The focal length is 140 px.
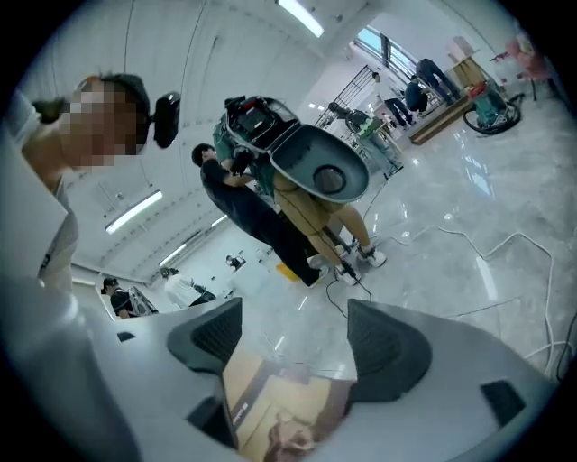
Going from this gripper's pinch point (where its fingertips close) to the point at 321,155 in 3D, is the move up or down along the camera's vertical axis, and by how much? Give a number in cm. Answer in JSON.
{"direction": "up", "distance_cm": 42.6}

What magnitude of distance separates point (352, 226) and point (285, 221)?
0.590 meters

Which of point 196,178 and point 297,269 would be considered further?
point 196,178

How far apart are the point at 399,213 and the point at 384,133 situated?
220.8cm

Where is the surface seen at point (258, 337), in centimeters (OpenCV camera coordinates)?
(-33.2, 109.6, 119.4)

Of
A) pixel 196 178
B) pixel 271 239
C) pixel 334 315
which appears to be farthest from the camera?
pixel 196 178

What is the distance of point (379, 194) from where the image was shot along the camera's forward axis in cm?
168.4

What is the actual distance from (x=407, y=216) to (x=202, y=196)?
4400 mm

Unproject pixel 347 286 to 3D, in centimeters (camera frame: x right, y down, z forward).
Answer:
(41.0, 39.2, 89.6)

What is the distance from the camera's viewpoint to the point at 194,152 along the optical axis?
1030mm

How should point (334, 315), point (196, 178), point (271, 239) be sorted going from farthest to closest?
1. point (196, 178)
2. point (271, 239)
3. point (334, 315)

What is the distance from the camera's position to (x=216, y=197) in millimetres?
1019

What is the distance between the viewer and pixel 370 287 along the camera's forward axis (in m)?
0.731

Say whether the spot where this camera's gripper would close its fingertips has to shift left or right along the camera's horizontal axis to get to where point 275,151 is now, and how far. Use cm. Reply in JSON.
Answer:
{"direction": "left", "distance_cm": 6.2}

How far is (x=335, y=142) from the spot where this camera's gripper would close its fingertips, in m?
0.714

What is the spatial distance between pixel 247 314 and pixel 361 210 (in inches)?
93.35

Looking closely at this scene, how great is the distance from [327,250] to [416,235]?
0.615 metres

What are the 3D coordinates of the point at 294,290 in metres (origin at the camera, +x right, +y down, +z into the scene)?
(0.048, 0.673, 1.498)

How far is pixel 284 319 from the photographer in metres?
1.144

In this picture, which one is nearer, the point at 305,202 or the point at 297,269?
the point at 305,202

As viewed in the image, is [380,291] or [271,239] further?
[271,239]

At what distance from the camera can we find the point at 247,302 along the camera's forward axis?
2.505 m

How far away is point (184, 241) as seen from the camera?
429.8cm

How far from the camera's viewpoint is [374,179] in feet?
7.901

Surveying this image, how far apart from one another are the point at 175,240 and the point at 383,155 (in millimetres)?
6015

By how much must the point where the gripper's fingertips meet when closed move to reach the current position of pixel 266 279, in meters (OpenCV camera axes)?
(-0.514, 0.990, 2.766)

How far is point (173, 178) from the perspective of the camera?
2140 millimetres
